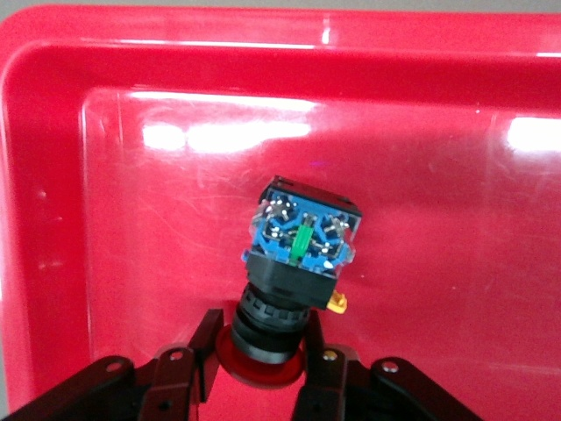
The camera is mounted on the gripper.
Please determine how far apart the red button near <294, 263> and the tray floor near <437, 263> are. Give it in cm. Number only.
7.2
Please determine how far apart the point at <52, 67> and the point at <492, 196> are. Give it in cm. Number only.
18.6
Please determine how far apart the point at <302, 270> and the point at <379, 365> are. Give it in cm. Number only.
3.9
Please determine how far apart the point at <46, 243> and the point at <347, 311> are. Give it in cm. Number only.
14.2
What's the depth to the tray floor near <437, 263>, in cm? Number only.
14.8
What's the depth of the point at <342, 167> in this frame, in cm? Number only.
14.6
